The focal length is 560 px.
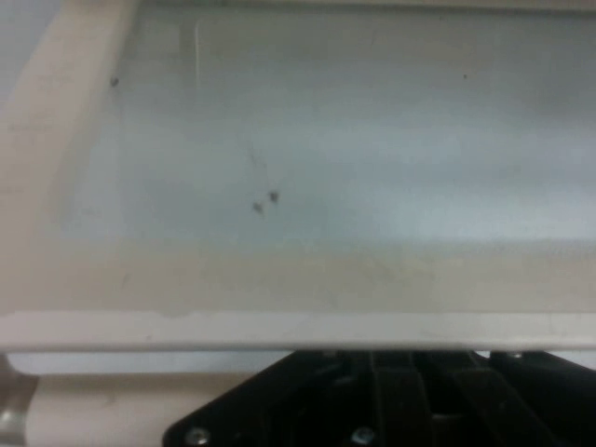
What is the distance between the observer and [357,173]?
32.5cm

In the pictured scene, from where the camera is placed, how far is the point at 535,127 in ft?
1.105

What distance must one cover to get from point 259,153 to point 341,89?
0.064 meters

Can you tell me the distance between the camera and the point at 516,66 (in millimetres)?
347

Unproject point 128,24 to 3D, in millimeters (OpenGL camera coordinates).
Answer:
(-102, 119, -340)

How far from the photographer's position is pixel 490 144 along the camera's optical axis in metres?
0.333

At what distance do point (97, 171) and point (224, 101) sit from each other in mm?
83

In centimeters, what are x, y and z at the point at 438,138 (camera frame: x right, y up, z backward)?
(8.2, 5.0, -33.2)

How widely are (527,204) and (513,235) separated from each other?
0.020 m

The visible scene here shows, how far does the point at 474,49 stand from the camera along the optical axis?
1.143 ft

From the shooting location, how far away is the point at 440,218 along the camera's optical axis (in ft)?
1.052

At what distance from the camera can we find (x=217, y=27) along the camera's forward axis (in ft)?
1.134

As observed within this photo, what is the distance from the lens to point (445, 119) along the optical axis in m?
0.336

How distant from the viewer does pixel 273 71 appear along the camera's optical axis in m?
0.340

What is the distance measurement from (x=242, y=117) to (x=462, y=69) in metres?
0.137

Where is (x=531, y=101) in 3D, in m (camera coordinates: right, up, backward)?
(0.139, 0.073, -0.341)

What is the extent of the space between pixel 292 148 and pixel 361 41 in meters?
0.082

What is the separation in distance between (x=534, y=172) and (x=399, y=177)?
0.258ft
